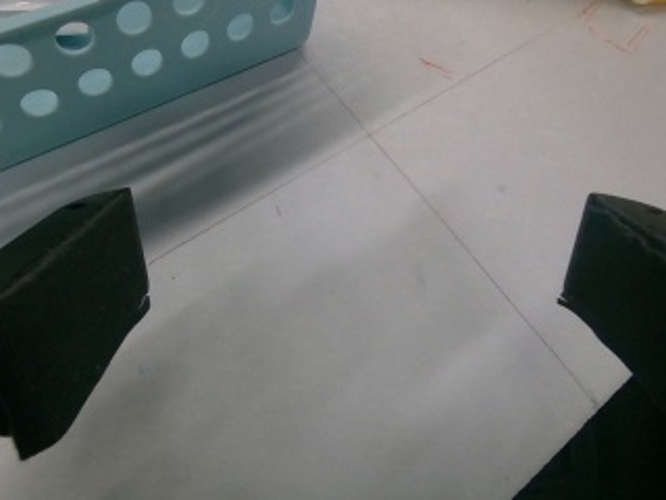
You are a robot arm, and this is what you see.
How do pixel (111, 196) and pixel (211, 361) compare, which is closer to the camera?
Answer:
pixel (111, 196)
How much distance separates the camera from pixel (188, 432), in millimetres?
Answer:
114
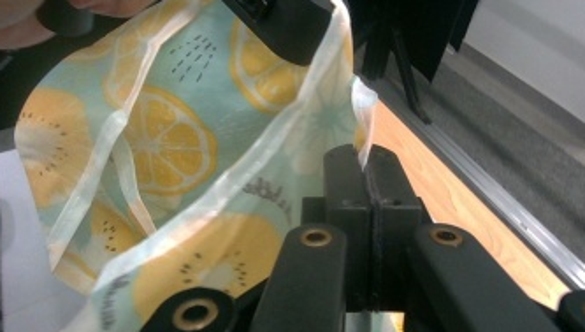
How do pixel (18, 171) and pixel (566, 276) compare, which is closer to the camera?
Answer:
pixel (18, 171)
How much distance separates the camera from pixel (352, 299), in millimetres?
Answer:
79
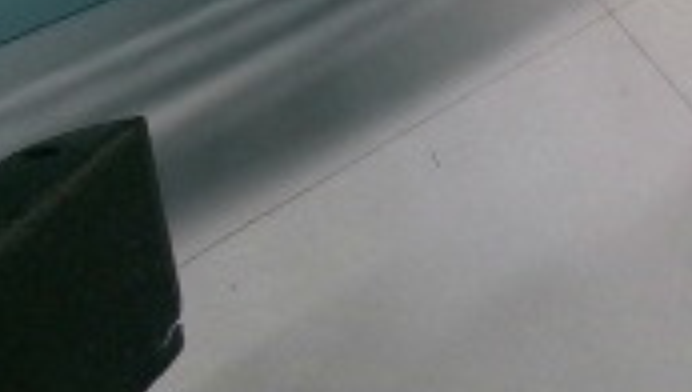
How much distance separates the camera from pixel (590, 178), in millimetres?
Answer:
138
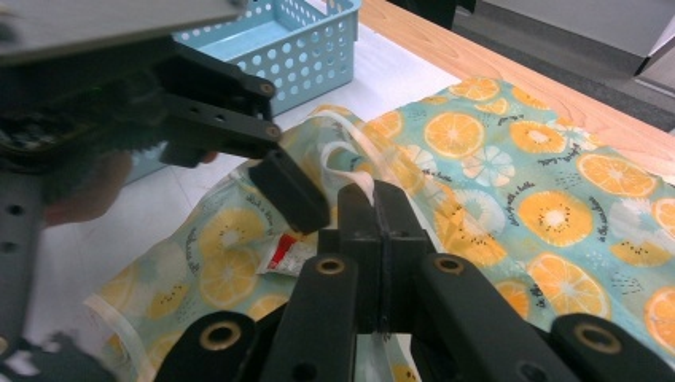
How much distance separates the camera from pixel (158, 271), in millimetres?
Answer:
203
